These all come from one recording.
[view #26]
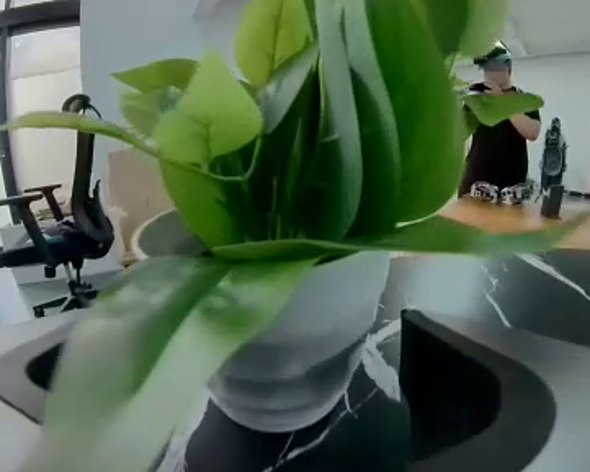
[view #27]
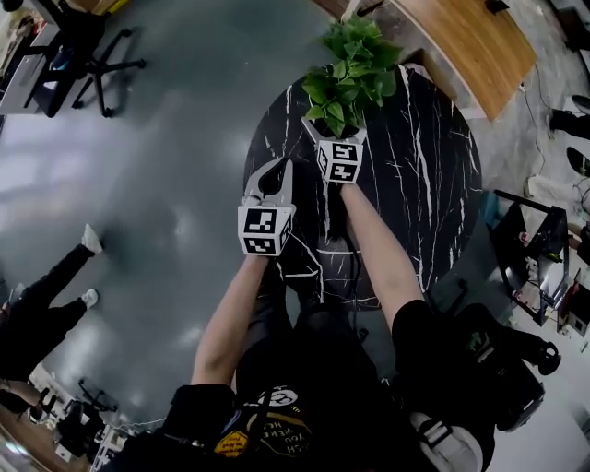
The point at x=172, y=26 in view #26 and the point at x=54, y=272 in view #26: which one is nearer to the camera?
point at x=54, y=272 in view #26

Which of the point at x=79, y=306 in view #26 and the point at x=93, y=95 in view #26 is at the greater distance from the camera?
point at x=93, y=95 in view #26

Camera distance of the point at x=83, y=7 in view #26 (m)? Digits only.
1.16

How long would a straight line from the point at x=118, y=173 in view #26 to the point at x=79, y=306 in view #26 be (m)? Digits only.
1.26

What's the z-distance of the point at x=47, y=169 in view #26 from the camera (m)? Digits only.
1.64

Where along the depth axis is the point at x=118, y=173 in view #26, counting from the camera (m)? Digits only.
1.78

